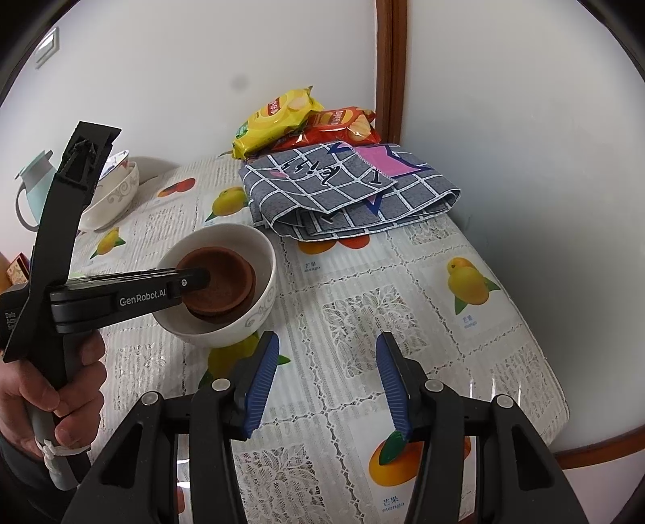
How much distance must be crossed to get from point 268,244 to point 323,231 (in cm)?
7.6

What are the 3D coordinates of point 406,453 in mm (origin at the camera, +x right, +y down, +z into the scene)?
(60, 136, 146)

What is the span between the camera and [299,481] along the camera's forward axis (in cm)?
13.9

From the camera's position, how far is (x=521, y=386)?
0.541 feet

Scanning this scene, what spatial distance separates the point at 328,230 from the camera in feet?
0.884

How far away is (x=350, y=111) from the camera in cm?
39.2

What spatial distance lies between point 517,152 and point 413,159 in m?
0.172

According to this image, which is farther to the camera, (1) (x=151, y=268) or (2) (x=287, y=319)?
(1) (x=151, y=268)

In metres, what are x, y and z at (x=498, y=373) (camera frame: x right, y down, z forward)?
(0.156, 0.090, 0.175)

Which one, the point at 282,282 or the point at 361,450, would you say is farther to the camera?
the point at 282,282

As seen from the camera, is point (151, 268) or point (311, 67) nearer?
point (151, 268)

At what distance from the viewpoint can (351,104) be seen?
0.510 m

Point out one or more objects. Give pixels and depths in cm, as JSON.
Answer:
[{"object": "red-orange chip bag", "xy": [343, 125], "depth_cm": 37.7}, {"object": "bench", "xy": [444, 323], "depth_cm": 21.0}, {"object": "yellow chip bag", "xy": [278, 117], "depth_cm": 36.3}, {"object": "grey cloth", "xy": [351, 194], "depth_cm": 29.3}]

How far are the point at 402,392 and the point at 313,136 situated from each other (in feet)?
1.418

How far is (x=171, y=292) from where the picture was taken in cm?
12.2

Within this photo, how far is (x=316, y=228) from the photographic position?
26.7 cm

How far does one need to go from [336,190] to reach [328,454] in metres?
0.285

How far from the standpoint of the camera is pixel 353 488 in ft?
0.438
